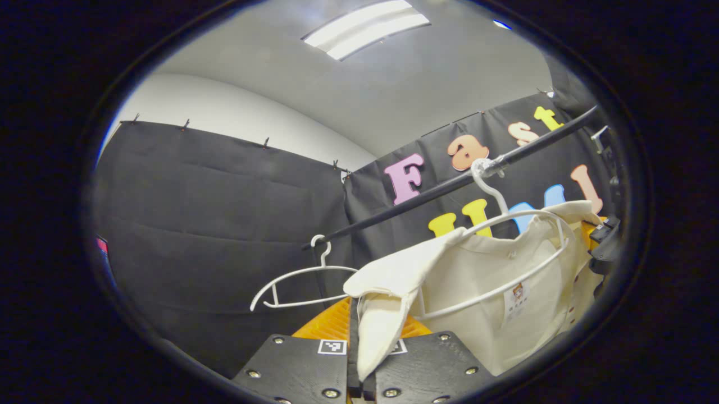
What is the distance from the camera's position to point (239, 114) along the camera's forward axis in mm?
1408

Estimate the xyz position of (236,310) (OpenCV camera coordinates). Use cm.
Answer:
(-53.2, 52.3, 50.4)

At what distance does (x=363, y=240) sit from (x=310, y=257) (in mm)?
371

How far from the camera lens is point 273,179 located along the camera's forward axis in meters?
1.062

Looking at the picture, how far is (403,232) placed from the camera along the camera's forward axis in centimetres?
102.3

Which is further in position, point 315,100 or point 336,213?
point 315,100

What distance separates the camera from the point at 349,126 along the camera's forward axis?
263.7cm

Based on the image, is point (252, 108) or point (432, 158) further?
point (252, 108)

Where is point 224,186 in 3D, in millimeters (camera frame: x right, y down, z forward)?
(-740, -111, 789)

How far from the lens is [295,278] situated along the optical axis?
32.03 inches

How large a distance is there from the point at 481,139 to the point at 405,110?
1.840 m

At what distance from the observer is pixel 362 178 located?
1.448 meters

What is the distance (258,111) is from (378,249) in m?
2.151

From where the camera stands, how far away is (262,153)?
1.110 m

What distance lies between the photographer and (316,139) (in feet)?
7.085

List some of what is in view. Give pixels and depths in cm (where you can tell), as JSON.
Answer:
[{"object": "dark rail", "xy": [450, 182], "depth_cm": 26.7}, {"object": "empty hanger", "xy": [303, 283]}, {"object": "cream garment", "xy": [468, 329]}]

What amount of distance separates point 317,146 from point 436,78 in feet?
6.431

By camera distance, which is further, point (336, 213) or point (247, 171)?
point (336, 213)
